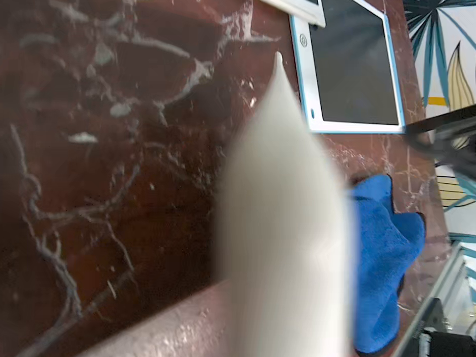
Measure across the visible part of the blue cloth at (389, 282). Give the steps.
Real size: about 18.7 cm
Endpoints: (388, 176), (390, 342)
Apparent size = sqrt((390 - 388)^2 + (342 - 176)^2) = 166 px
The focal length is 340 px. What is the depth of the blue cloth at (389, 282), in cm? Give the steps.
Depth = focal length * real size / apparent size = 340 * 18.7 / 166 = 38.3 cm
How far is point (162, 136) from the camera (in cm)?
22.7
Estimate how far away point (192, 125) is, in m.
0.25
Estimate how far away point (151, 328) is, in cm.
20.2
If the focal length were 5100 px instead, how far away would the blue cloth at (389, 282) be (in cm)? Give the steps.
Depth = focal length * real size / apparent size = 5100 * 18.7 / 166 = 574.5 cm
